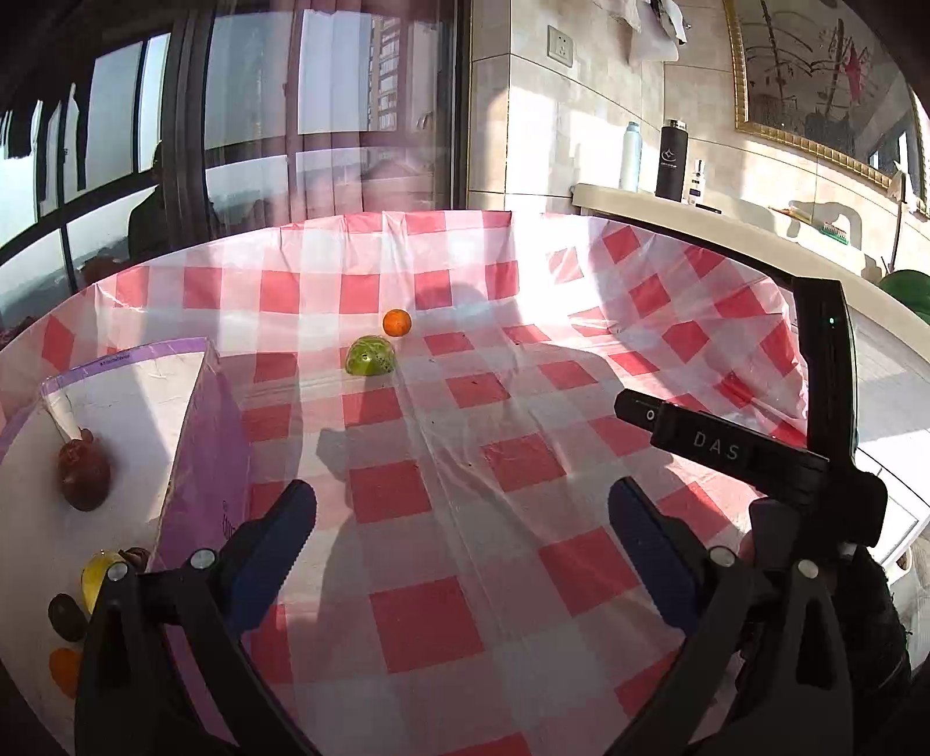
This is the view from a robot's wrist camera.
Operator: I'm about to grab the green fruit at 369,355. How wide is it? Round it.
Robot: 5 cm
Operator: I want to know how far the small orange at 395,324 is from the camera. Round it.
Robot: 47 cm
Operator: What's the z-distance of the green fruit at 369,355 from the camera? Round it.
Robot: 39 cm
